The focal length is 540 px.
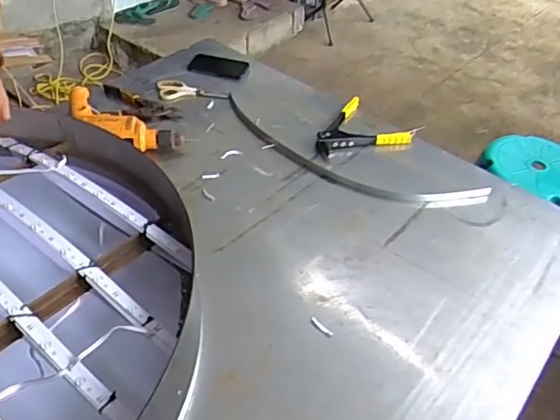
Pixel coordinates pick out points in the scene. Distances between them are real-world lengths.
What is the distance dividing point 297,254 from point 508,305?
16.24 inches

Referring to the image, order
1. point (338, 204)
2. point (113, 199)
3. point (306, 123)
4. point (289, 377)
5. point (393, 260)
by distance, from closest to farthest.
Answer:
point (289, 377) → point (113, 199) → point (393, 260) → point (338, 204) → point (306, 123)

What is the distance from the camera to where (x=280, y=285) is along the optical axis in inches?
39.69

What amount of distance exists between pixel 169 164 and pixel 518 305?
2.660ft

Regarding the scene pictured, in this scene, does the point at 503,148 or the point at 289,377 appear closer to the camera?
the point at 289,377

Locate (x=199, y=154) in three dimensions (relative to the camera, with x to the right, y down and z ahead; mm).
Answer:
(-189, -131, 1269)

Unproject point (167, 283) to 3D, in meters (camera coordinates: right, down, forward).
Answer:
(-0.185, 0.121, 0.896)

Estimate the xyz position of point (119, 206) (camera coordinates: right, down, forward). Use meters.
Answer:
(-0.282, -0.006, 0.954)

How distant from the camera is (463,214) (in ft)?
3.943

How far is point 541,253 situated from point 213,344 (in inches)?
26.91

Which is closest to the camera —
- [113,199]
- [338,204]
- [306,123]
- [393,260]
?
[113,199]

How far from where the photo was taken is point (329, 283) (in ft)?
3.308

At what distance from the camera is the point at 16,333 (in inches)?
30.68

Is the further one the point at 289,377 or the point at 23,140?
the point at 23,140

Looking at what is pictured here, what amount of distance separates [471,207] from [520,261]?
177 mm

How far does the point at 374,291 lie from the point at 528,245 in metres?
0.357

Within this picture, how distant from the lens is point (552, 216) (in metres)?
1.165

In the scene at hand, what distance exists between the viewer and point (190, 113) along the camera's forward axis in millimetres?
1407

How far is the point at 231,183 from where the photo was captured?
1223 mm

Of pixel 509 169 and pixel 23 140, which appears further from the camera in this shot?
pixel 509 169

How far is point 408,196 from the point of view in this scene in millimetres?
1277

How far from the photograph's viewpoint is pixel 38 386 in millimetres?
769

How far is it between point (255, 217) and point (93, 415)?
22.26 inches
